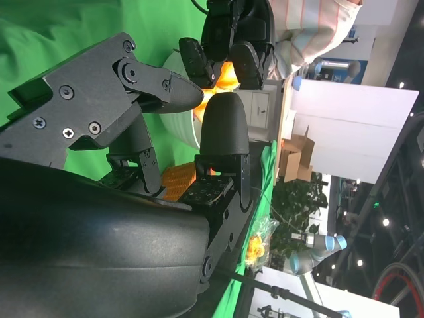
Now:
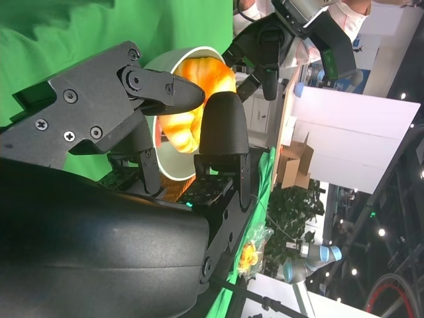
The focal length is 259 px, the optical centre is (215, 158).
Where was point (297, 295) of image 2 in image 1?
[304, 285]
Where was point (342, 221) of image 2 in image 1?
[345, 213]
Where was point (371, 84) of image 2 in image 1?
[369, 74]
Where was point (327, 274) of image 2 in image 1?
[333, 267]
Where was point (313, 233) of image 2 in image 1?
[317, 226]
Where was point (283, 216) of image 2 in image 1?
[286, 210]
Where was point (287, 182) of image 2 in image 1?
[290, 176]
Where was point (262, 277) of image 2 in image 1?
[269, 270]
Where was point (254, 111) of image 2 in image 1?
[254, 106]
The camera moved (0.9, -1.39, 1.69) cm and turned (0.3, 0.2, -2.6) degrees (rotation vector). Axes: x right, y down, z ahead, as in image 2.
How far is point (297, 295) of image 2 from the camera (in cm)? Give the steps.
Same point in image 1: (304, 285)
Lens distortion: small
Without the rotation = (304, 285) rotated by (-0.3, -0.2, 2.6) degrees = (297, 290)
Shift in y = 290 - 295 = -5 px, too small to triangulate
Depth: about 150.3 cm
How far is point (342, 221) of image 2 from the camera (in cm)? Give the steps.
Same point in image 1: (345, 213)
Lens distortion: small
Without the rotation = (345, 213) rotated by (-0.3, -0.2, 2.6) degrees = (341, 220)
Shift in x = 341 - 342 = -1 px, too small to triangulate
Depth: about 532.4 cm
